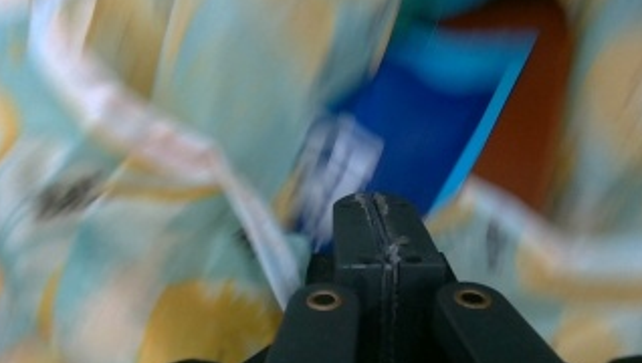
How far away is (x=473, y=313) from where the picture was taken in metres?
0.063

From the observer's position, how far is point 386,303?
2.98 inches

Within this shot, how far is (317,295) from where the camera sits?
71 mm

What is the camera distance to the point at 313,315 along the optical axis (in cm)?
6.5

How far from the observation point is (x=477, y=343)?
56 millimetres

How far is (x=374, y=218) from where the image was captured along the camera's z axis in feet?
0.314
